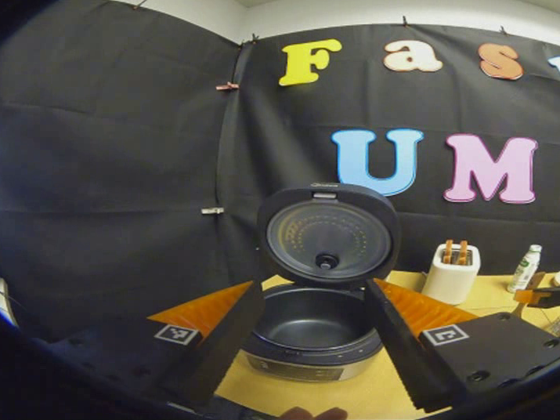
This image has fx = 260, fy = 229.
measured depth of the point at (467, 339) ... 5.9 cm
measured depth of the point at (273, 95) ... 91.1 cm
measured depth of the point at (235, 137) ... 103.7 cm
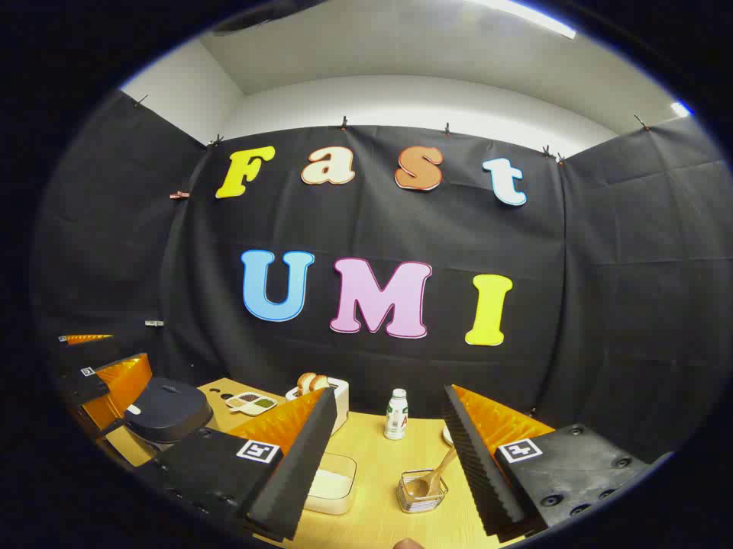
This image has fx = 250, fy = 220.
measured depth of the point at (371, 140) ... 102.7 cm
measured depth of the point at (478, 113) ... 112.2 cm
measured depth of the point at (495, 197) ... 92.8 cm
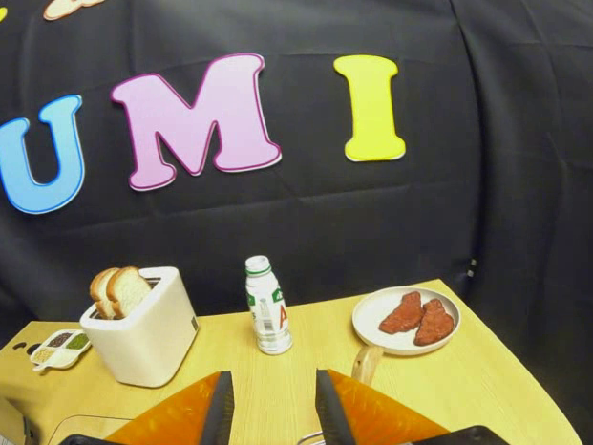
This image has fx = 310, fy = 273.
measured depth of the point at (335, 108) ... 67.0 cm
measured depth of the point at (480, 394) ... 29.6 cm
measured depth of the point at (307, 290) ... 76.4 cm
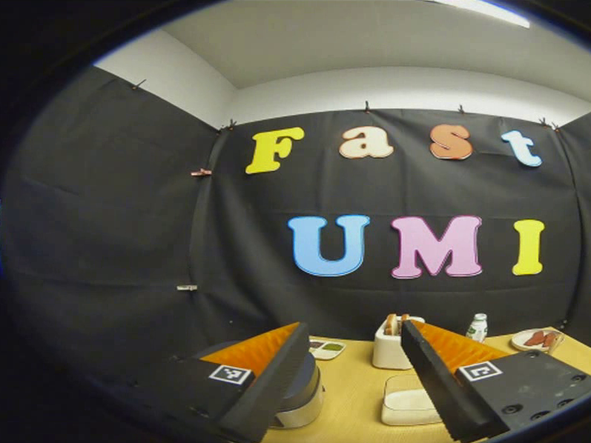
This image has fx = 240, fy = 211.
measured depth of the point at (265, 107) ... 126.6 cm
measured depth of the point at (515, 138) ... 63.1 cm
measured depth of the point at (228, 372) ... 6.8 cm
